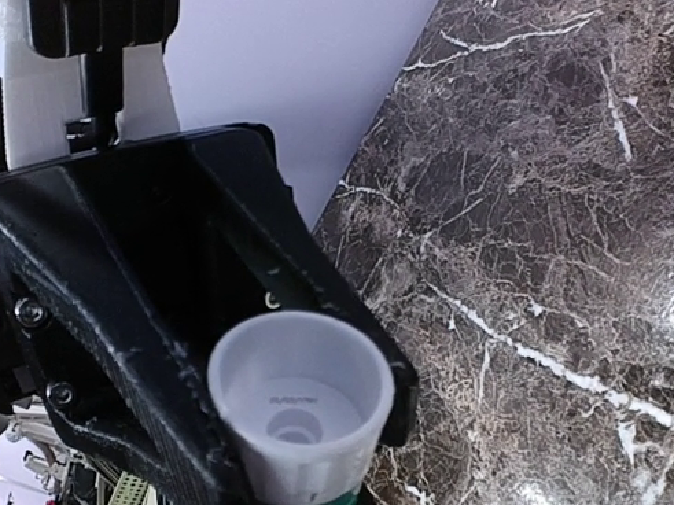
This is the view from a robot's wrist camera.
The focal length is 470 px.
Relative to the camera, the point at x=346, y=313 sits at a depth of 7cm.
The distance from the camera to the point at x=589, y=232 is 24cm.
The picture puts the point at x=434, y=243 at a depth of 37cm.
The point at x=584, y=432 is at a depth of 20cm.
In camera coordinates, the point at x=589, y=121 has a depth of 26cm.
Taking depth into account, the point at x=584, y=432 and the point at x=434, y=243 are 20cm apart.
In camera coordinates, the point at x=84, y=501 has a depth of 274cm.
